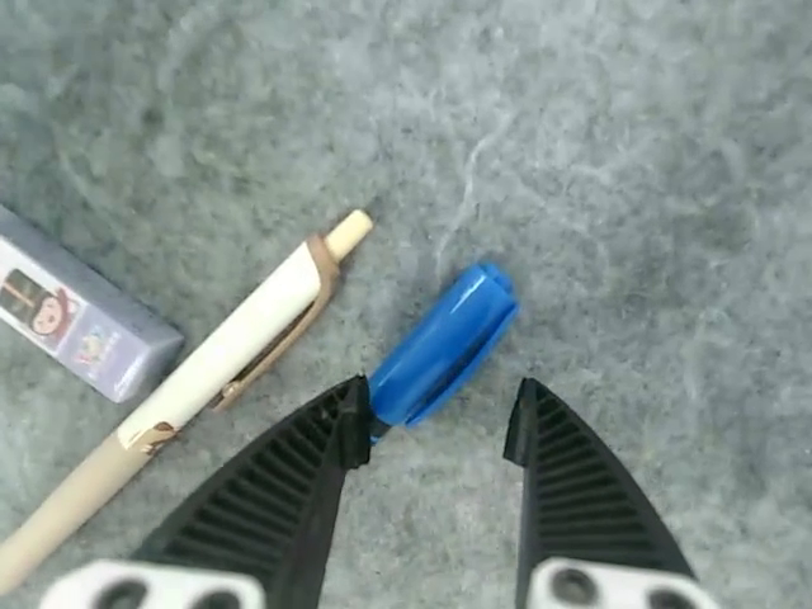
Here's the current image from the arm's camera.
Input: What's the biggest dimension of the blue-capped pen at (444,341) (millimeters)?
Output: roughly 43 millimeters
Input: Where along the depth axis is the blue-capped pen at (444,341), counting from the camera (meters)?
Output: roughly 0.122 meters
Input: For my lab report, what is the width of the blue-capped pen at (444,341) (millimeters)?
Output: roughly 16 millimeters
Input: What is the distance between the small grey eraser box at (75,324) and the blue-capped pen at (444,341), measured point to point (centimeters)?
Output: roughly 8.4 centimeters
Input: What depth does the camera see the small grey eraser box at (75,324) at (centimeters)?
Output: roughly 13.1 centimeters
